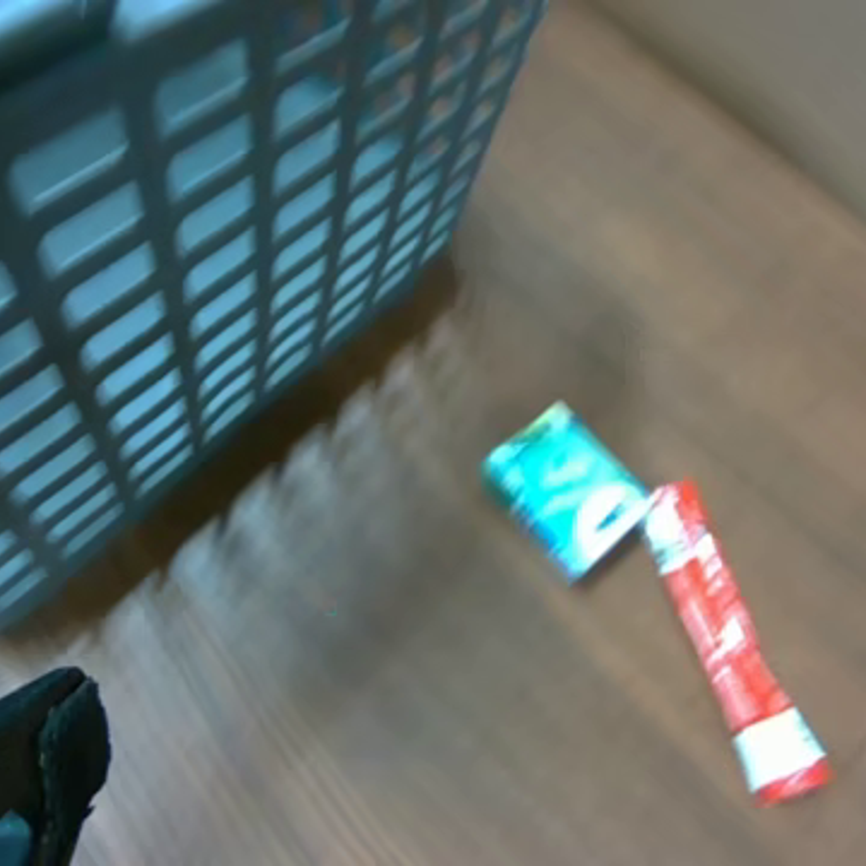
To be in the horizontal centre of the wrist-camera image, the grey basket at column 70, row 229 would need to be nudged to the right.
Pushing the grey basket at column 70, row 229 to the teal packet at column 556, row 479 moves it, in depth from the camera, farther
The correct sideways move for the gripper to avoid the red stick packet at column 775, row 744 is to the left.
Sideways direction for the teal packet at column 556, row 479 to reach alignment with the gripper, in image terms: left.
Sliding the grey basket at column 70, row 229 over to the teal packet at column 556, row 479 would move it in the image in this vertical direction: down.
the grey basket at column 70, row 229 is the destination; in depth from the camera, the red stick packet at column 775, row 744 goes closer
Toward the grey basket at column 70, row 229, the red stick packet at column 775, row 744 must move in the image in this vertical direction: up.
